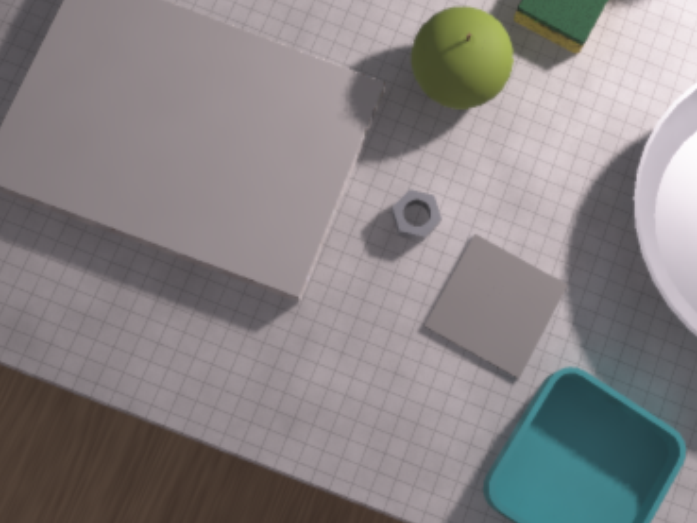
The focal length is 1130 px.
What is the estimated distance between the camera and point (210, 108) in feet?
2.72

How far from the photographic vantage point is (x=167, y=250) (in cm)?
81.3

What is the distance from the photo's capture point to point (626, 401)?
0.78 meters

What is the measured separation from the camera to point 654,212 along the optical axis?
83.7 cm

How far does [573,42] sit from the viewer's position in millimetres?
848

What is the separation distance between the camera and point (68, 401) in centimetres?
166.5

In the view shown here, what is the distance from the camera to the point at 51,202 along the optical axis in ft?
2.67

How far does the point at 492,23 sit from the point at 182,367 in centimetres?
32.9

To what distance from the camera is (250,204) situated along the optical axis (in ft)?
2.68

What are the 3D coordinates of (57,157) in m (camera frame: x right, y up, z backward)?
(-0.205, 0.074, -0.821)

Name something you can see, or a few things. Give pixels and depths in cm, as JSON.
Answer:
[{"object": "nut", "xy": [416, 201], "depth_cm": 82.8}, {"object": "tray", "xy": [584, 471], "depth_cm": 80.2}, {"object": "tile", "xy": [495, 306], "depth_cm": 82.2}]

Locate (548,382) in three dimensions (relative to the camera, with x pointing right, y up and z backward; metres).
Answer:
(0.140, -0.084, -0.785)
